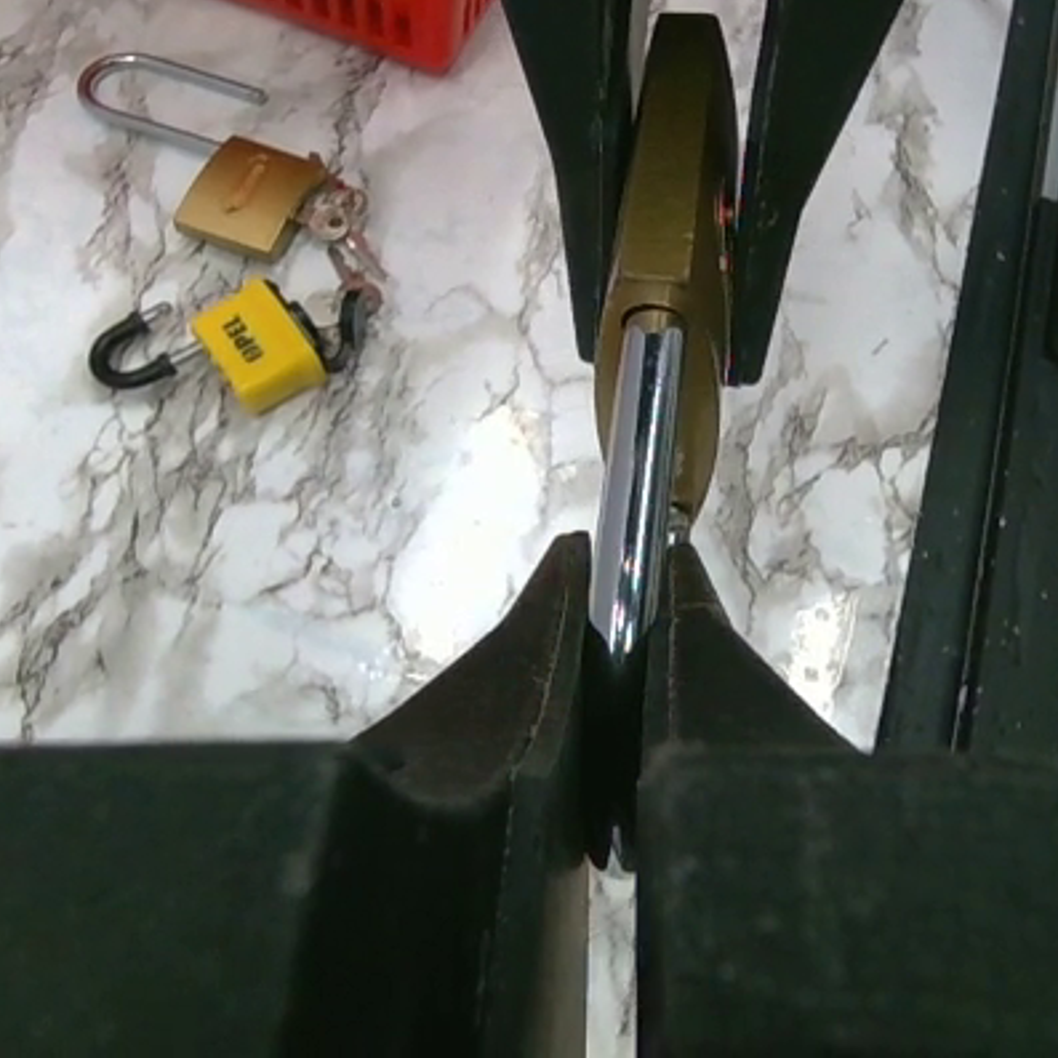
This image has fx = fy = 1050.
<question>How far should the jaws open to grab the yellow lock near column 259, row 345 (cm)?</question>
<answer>3.6 cm.</answer>
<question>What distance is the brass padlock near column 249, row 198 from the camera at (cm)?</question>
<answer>46.3 cm.</answer>
